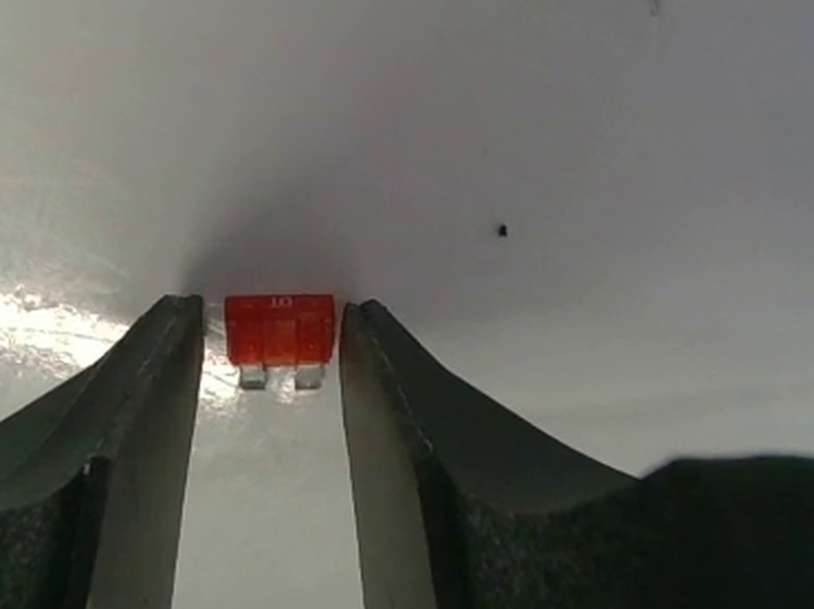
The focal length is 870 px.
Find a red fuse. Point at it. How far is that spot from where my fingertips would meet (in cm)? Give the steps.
Where the fingertips would meet: pixel (252, 317), depth ~ 14.9 cm
Red fuse: pixel (271, 328), depth ~ 14.7 cm
Ahead = object depth - fingertip depth = 14.7 - 14.9 = -0.2 cm
Right of the fingertips ~ 0.3 cm
Down from the fingertips ~ 0.2 cm
Distance = sqrt(ahead**2 + right**2 + down**2) = sqrt((-0.2)**2 + 0.3**2 + 0.2**2) = 0.4 cm
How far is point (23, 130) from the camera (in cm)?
13.7
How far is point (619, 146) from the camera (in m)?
0.141
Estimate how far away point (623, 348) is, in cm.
15.6
